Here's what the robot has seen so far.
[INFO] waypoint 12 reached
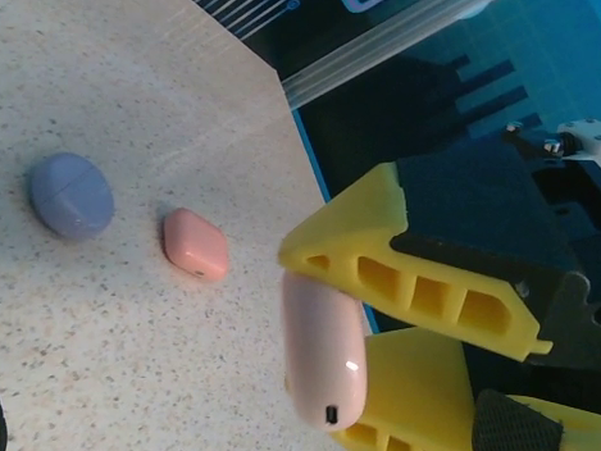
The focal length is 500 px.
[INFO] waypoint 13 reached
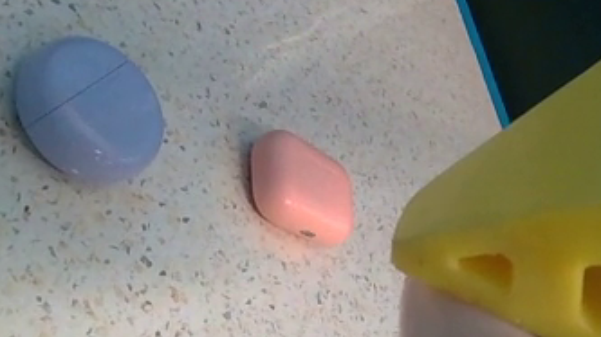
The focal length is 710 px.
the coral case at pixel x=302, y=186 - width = 2.2 inches
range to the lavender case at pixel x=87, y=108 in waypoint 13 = 8.5 inches
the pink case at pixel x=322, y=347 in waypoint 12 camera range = 4.9 inches
